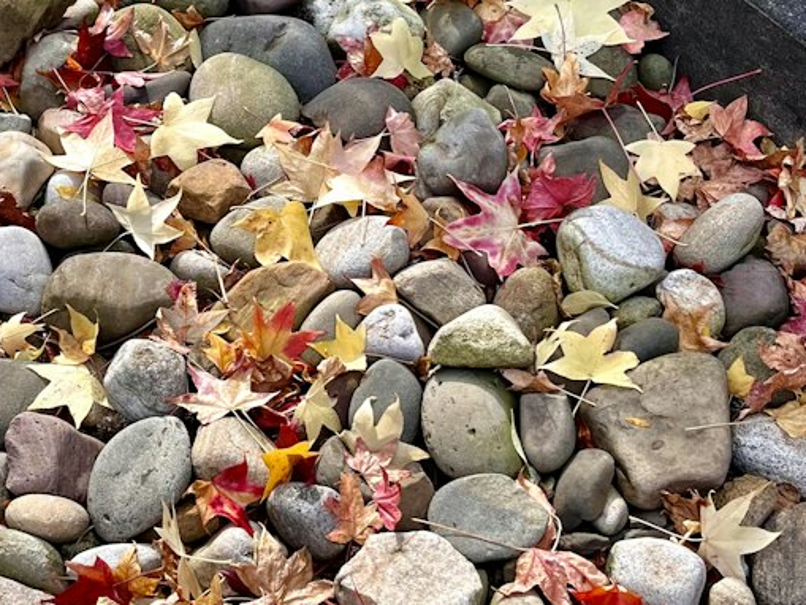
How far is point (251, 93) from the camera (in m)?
2.47
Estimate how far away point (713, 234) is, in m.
2.27
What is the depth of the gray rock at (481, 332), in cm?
212.7
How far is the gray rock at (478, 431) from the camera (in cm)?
206.4
